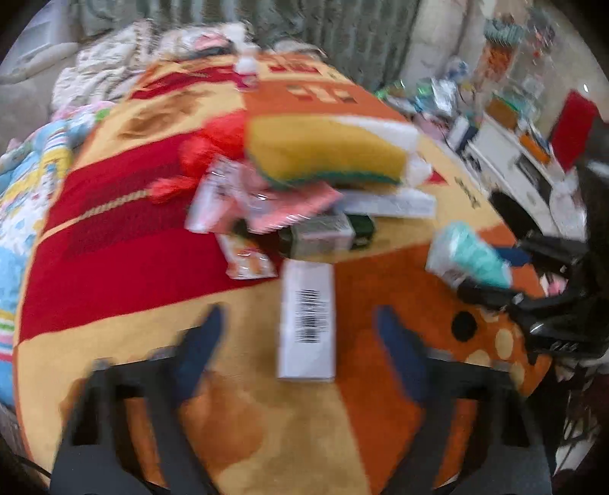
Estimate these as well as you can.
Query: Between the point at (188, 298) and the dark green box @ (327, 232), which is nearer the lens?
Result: point at (188, 298)
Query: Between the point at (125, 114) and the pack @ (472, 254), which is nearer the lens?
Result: pack @ (472, 254)
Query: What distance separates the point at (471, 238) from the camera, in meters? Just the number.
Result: 0.134
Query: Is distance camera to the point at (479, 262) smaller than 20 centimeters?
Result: Yes.
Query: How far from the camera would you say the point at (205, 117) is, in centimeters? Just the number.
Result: 31.3
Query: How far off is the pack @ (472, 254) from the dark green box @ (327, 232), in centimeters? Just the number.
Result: 10.8
